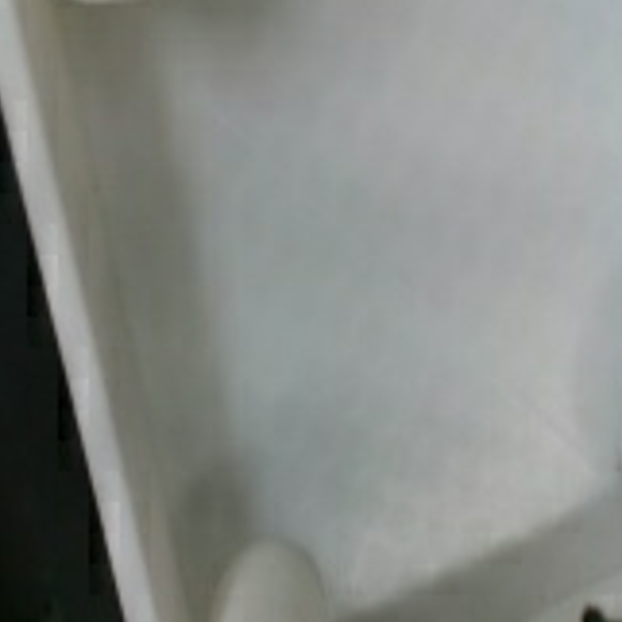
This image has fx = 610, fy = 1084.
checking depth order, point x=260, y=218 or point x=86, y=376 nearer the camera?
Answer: point x=86, y=376
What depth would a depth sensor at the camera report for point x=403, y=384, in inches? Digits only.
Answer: 6.1
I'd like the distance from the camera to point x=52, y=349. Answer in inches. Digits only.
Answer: 5.8
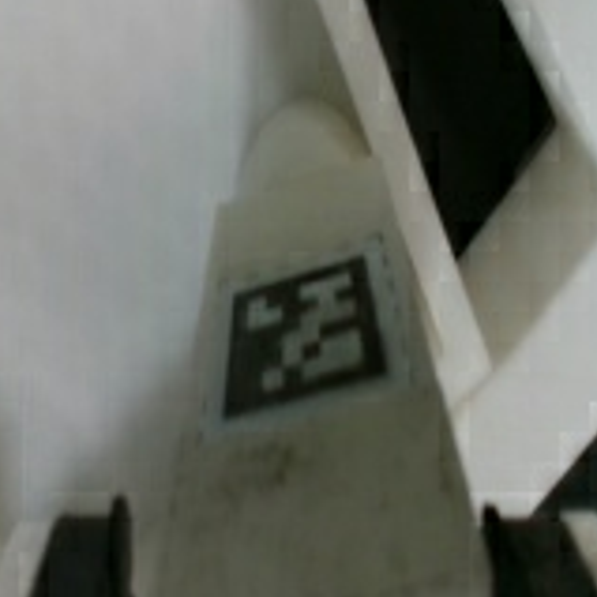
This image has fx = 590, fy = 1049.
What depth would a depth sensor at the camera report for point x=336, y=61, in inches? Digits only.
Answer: 5.1
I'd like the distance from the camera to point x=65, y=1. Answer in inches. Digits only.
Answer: 4.9
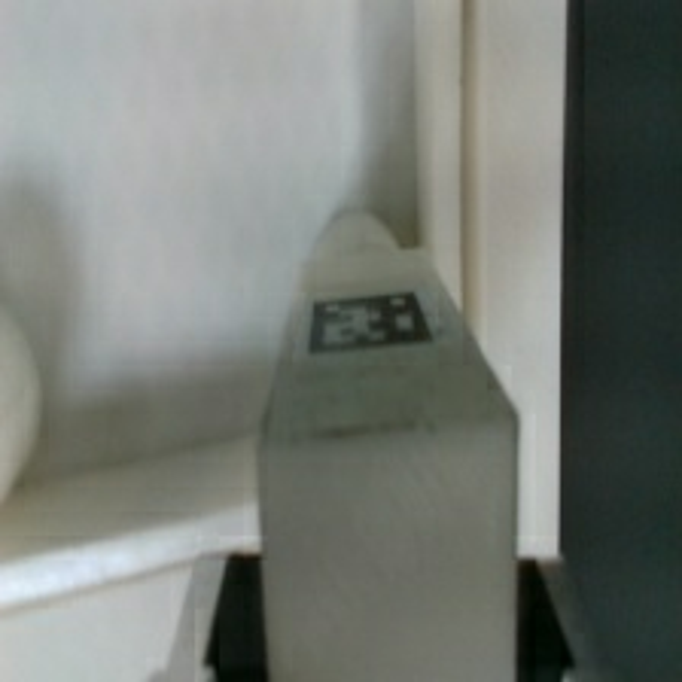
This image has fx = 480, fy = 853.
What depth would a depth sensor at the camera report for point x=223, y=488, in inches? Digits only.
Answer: 5.2
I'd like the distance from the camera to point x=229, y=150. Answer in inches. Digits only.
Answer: 5.3
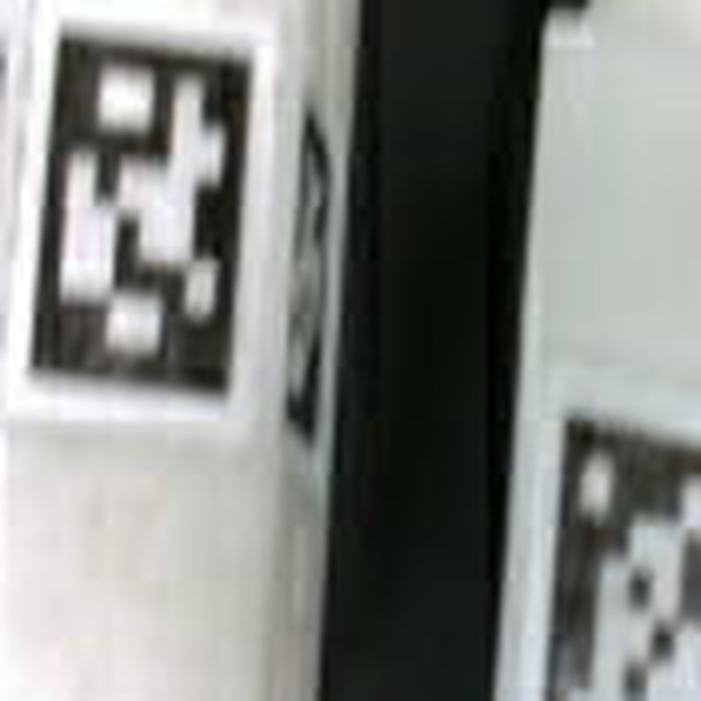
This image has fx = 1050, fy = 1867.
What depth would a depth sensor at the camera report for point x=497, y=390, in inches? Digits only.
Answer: 5.1
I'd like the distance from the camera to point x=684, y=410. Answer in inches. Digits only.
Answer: 3.8
